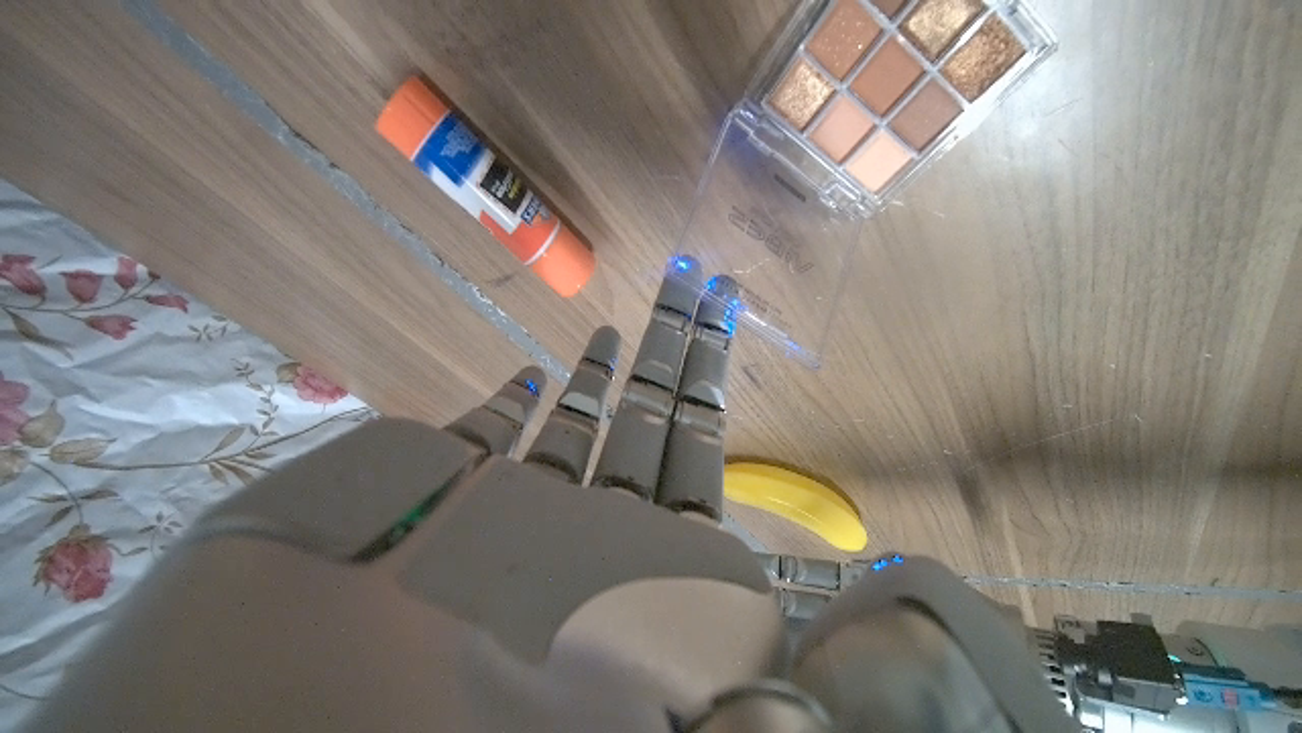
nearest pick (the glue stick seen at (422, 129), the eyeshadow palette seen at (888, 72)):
the eyeshadow palette
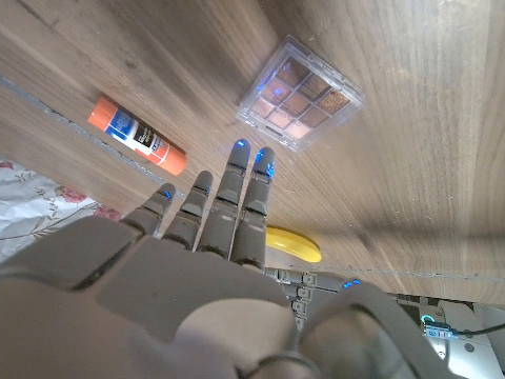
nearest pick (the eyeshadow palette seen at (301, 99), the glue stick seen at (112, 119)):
the eyeshadow palette
